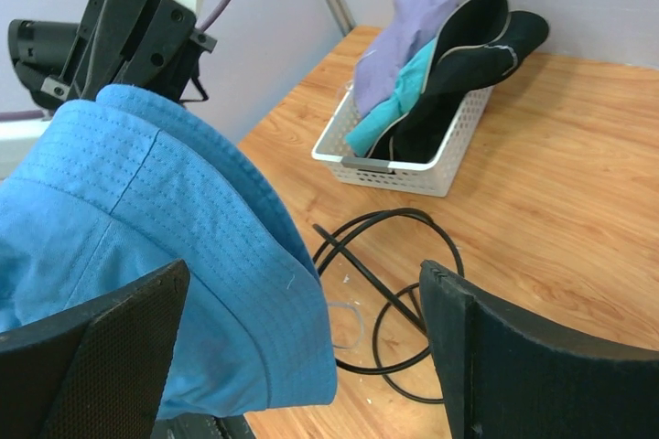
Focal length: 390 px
Moving sideways, through which edge could the blue hat at pixel (134,192) leave the frame only after the longer trip: right or left? Answer in JSON. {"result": "right"}
Suppose the blue hat at pixel (134,192) moved straight down the image without any sideways drift. Would it end up in the left half of the frame? Answer in JSON. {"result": "yes"}
